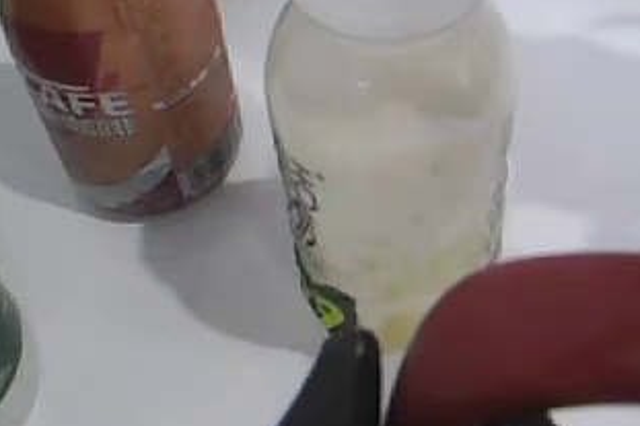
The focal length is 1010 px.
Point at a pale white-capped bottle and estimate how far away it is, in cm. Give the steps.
Position in the image: (387, 95)
Endpoints: (269, 114), (514, 82)
Span in pixels = √((514 - 269)² + (114 - 82)²) = 247 px
True span ≈ 5.3 cm
Distance from the camera = focal length × true span / span in pixels = 1010 × 5.3 / 247 = 21.7 cm
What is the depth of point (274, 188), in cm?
31.8
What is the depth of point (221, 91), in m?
0.298
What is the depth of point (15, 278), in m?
0.299
